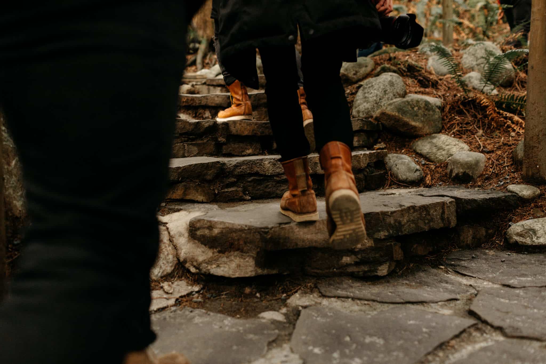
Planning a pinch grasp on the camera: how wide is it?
0.13 meters.

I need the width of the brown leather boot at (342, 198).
0.09 meters.

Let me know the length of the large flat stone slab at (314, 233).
0.94 meters.

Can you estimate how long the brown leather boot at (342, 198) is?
0.31 meters.

